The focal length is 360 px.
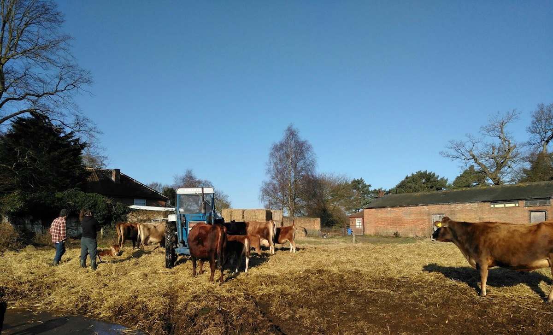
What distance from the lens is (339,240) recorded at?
26.7m

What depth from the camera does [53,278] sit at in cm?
936

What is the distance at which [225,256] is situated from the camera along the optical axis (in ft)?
31.1

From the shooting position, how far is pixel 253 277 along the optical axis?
9.40 metres

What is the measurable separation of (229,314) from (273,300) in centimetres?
119

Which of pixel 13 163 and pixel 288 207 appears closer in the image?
pixel 13 163

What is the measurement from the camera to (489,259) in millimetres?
7395

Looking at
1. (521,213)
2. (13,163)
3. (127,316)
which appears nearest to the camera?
(127,316)

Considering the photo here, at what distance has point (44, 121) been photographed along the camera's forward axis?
2316 cm

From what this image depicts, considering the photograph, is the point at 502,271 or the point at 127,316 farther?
the point at 502,271

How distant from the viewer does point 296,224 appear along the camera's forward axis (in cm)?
3588

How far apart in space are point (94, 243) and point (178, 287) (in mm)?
3850

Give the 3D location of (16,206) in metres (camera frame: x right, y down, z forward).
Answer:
(-13.83, 2.08, 19.00)

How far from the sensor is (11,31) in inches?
819

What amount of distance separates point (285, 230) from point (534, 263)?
10019 mm

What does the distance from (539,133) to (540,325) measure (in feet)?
151

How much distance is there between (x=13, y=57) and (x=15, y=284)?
57.5 feet

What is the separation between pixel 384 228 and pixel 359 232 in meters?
7.00

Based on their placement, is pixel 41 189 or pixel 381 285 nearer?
pixel 381 285

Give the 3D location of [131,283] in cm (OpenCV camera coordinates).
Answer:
(-352, 282, 869)

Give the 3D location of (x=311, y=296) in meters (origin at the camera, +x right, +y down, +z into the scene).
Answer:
(0.75, 2.74, 7.59)

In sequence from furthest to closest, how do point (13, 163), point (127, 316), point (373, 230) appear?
1. point (373, 230)
2. point (13, 163)
3. point (127, 316)

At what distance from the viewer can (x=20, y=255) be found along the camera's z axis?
40.6 feet
